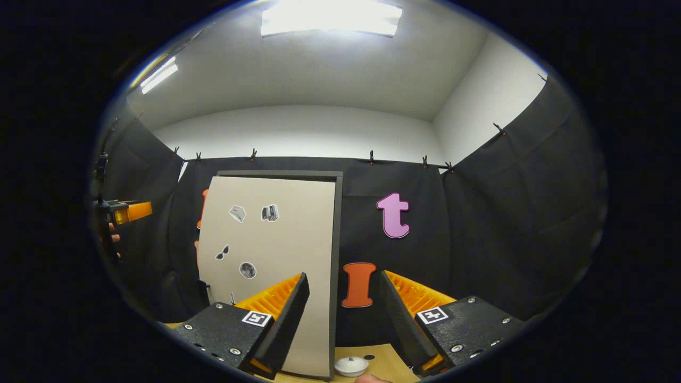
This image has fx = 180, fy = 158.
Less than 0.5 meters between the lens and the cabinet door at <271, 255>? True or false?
True
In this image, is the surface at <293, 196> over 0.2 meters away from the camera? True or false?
True
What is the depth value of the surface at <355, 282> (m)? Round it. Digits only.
0.76
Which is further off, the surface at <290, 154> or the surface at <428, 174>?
surface at <290, 154>
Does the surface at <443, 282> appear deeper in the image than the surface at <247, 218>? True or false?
True
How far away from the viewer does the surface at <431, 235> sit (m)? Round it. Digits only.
0.89
